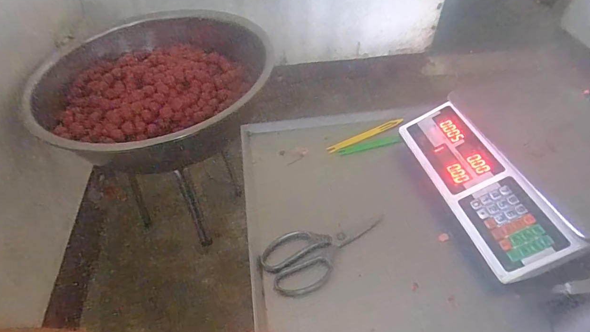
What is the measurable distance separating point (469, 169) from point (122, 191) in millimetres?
1264

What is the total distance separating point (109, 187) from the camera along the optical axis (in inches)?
55.22

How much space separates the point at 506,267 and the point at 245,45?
3.706 ft

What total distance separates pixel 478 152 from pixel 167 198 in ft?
3.85

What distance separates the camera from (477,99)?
6.923 ft

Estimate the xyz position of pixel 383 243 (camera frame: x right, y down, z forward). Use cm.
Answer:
(13.6, 12.0, 56.0)

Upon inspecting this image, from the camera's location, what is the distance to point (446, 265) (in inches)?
20.86

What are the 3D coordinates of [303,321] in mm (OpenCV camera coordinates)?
(12, 221, 516)

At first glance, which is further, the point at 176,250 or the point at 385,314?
the point at 176,250

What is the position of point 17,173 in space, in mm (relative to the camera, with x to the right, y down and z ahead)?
(-779, 20, 1023)

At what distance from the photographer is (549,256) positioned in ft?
1.56

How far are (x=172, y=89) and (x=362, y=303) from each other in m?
0.80

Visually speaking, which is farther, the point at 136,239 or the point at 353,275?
the point at 136,239

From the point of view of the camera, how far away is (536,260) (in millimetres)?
479

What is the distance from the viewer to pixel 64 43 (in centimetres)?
127.3

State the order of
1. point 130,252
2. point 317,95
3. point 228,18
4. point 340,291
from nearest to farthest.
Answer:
point 340,291 < point 228,18 < point 130,252 < point 317,95

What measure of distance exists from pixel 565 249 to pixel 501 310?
4.56 inches

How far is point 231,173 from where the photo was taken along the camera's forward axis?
1.53m

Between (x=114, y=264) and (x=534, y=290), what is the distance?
1362mm

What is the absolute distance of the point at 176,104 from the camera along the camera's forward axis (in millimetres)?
1023

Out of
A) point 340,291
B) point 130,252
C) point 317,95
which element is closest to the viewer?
point 340,291

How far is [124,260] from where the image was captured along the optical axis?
139.0 centimetres

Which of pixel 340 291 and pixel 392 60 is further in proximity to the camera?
pixel 392 60
